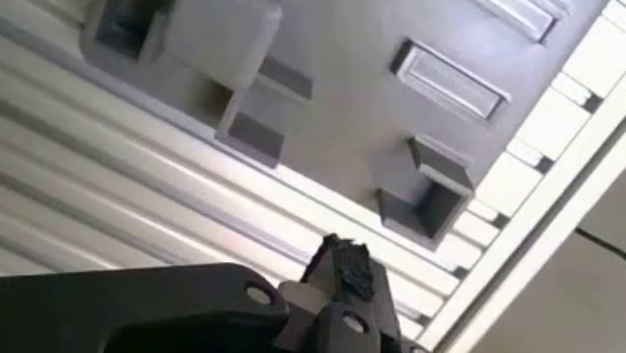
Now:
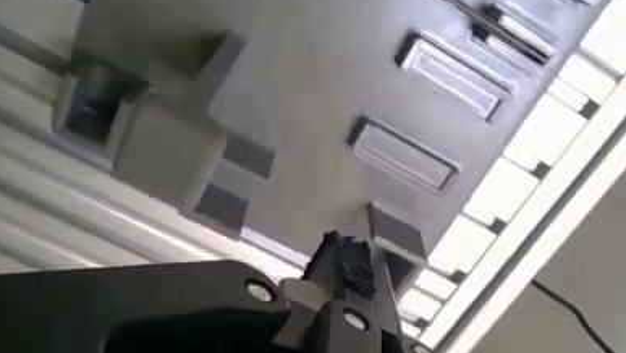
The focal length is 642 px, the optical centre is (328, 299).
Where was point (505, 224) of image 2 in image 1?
[552, 163]
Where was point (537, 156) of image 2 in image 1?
[589, 87]
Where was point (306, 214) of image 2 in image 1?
[343, 149]
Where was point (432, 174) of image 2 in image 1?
[480, 103]
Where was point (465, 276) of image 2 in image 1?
[507, 220]
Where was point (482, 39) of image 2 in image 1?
out of view
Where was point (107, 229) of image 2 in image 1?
[135, 166]
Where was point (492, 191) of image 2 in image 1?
[540, 126]
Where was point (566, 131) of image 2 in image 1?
[621, 60]
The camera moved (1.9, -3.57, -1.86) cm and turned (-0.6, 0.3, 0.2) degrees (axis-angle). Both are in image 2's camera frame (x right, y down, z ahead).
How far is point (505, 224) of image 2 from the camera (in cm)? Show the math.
Same point in image 1: (552, 163)
Lens distortion: small
Corrected for the turn = (552, 163) rotated by (0.6, -0.3, -0.2) degrees = (548, 155)
Shift in y = 155 - 224 = -69 px
Pixels from centre = 155 - 299 = -144 px
Depth = (focal length × move down - pixels from centre × move ahead) / shift = (642 × (-3.57) - (-144) × (-1.86)) / (-69) = (-2291.94 - 267.84) / (-69) = -2559.78 / (-69) = 37.1 cm
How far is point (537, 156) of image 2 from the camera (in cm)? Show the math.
Same point in image 1: (589, 87)
Lens distortion: small
Corrected for the turn = (589, 87) rotated by (0.6, -0.3, -0.2) degrees = (585, 79)
Shift in y = 79 - 156 = -77 px
Pixels from centre = 79 - 299 = -220 px
Depth = (focal length × move down - pixels from centre × move ahead) / shift = (642 × (-3.57) - (-220) × (-1.86)) / (-77) = (-2291.94 - 409.2) / (-77) = -2701.14 / (-77) = 35.1 cm
